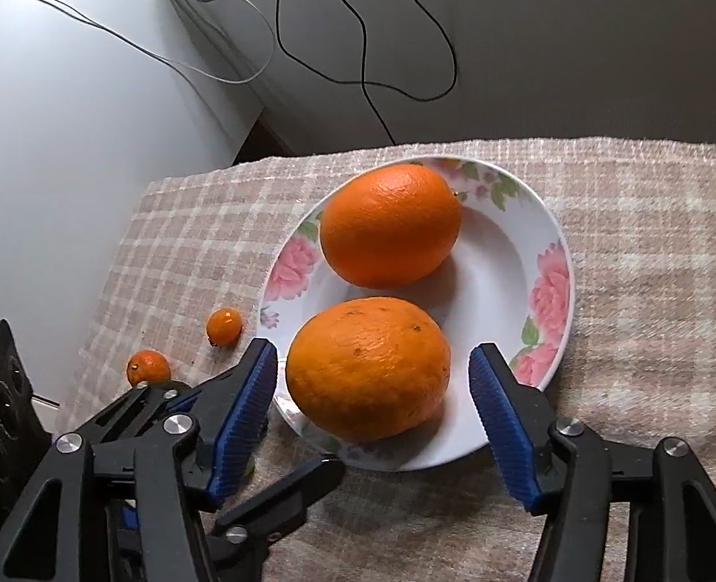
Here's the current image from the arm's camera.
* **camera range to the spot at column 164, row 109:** 504 millimetres
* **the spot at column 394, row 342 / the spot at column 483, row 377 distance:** 52 millimetres
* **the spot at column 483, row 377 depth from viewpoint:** 106 millimetres
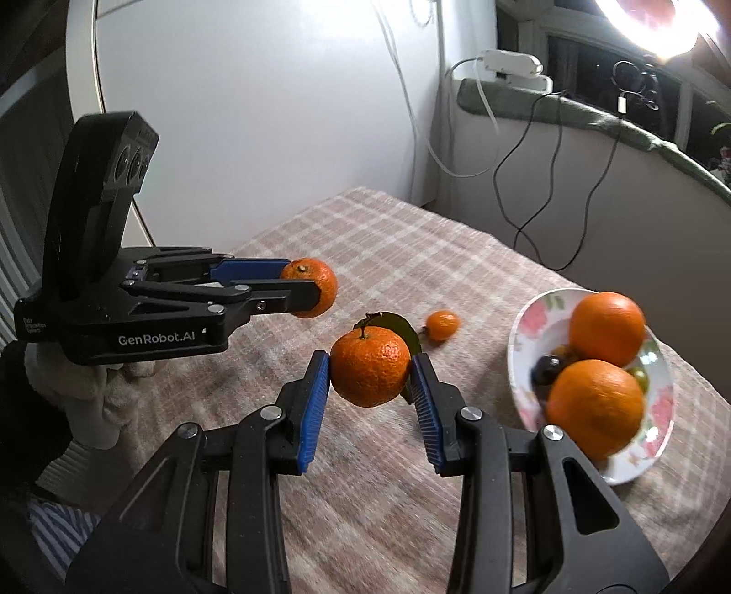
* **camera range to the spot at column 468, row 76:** 472 millimetres
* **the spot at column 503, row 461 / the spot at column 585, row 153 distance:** 542 millimetres
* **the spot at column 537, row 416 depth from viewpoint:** 145 millimetres
